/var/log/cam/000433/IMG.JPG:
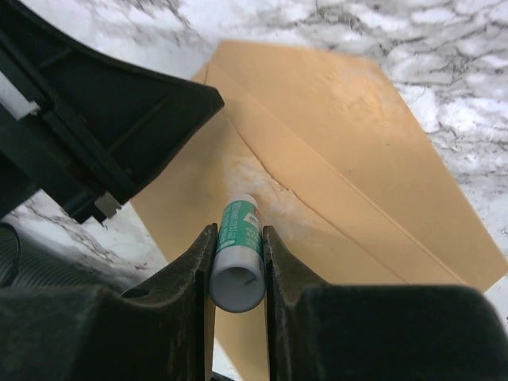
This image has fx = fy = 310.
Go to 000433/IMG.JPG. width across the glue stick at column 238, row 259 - 17 mm
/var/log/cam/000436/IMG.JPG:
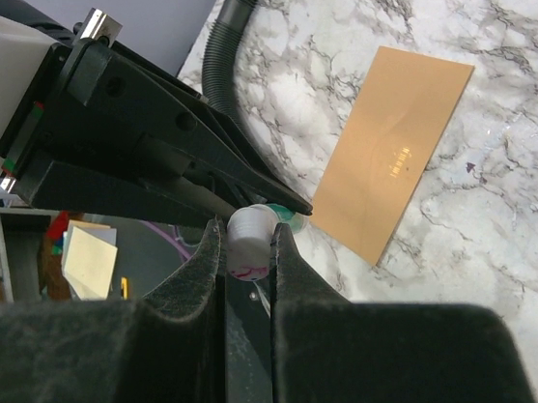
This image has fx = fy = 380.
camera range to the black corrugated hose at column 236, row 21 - 573 mm
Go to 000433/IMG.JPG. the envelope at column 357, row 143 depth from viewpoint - 215 mm
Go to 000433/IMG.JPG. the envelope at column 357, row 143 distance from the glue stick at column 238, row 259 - 143 mm
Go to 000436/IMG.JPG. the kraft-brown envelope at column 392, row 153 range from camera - 401 mm
